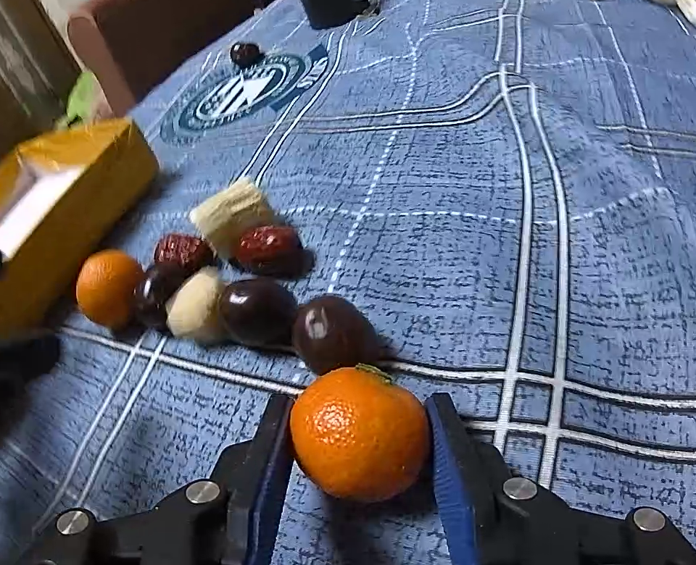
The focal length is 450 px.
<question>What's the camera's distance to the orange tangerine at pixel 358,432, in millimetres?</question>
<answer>96 millimetres from the camera.</answer>
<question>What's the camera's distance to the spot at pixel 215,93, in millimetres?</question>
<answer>362 millimetres from the camera.</answer>
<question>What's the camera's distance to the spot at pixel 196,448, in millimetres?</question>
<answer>143 millimetres from the camera.</answer>
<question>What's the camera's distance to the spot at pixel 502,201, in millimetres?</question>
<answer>175 millimetres from the camera.</answer>
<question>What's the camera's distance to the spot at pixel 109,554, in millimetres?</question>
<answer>61 millimetres from the camera.</answer>
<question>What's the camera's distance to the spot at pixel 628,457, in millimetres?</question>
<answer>98 millimetres from the camera.</answer>
